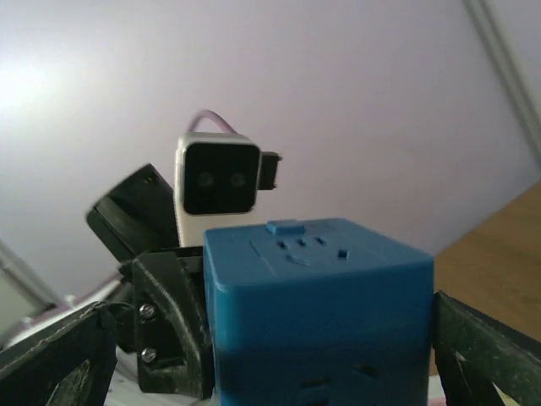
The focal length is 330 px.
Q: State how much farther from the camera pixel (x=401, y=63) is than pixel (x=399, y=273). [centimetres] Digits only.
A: 55.0
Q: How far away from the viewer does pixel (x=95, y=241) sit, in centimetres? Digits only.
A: 65.0
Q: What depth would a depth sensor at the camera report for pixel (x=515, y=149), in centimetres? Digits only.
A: 70.6
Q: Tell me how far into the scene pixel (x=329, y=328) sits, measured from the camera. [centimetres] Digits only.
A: 8.3
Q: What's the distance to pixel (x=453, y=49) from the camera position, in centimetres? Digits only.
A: 64.1
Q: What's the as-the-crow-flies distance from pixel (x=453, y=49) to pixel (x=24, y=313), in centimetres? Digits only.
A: 99.0
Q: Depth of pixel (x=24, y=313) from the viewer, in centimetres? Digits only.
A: 64.5
